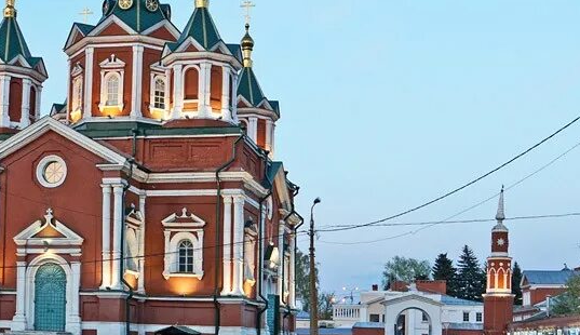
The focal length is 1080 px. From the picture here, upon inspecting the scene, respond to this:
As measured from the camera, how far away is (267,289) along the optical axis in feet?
161

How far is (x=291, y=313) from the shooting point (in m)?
58.3

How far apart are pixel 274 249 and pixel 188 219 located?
27.2 feet

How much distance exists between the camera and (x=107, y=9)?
46476 mm

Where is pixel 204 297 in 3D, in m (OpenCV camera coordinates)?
(-3.29, 5.00, 41.57)

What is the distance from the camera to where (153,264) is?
4229cm

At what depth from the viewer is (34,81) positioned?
47658mm

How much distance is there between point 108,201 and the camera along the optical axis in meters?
39.9

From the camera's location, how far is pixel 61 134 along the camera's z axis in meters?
40.6

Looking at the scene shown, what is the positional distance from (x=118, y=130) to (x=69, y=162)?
297 centimetres

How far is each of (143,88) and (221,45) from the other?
379 cm

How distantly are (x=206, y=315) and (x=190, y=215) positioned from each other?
3.88 metres

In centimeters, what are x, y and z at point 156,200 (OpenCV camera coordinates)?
(-530, 130, 4258)

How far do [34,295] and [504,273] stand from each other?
4181 cm

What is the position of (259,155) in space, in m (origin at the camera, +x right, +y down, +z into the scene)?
(-1.32, -0.54, 46.96)

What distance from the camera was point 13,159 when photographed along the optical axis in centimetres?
4135

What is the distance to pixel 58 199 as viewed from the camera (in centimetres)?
4079

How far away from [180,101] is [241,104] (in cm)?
1626
